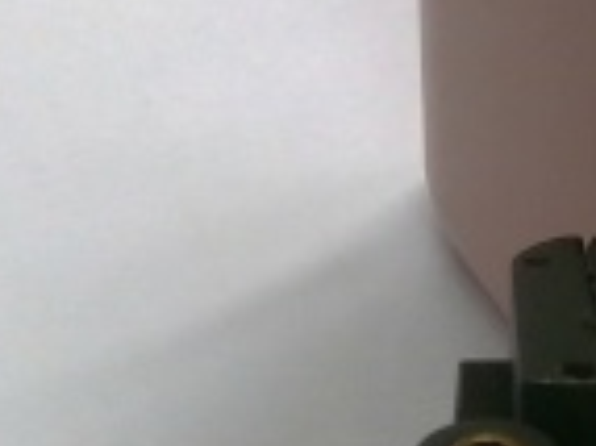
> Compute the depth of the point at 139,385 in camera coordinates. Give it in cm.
15.7 centimetres
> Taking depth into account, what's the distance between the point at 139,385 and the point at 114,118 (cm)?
5.9 centimetres
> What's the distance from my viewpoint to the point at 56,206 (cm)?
18.2 centimetres
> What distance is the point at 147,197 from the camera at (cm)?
18.0 centimetres
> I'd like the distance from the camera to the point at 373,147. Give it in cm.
18.2 centimetres
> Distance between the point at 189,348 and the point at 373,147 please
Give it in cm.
5.3 centimetres
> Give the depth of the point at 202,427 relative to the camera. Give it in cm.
15.1 centimetres
